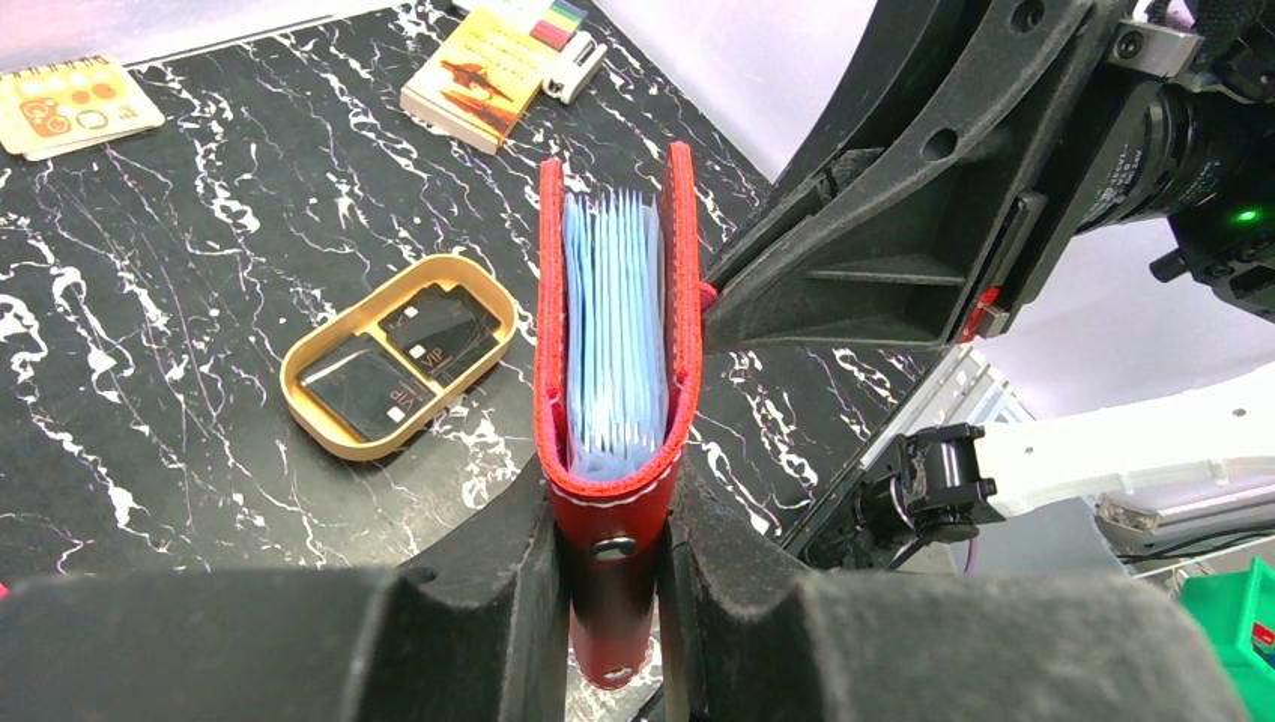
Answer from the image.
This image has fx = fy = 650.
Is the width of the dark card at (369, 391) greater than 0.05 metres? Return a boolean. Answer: true
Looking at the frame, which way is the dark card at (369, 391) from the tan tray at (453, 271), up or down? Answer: down
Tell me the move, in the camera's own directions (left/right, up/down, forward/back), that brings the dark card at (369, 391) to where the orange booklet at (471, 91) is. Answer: 0.036 metres right, then 0.308 metres up, then 0.177 metres forward
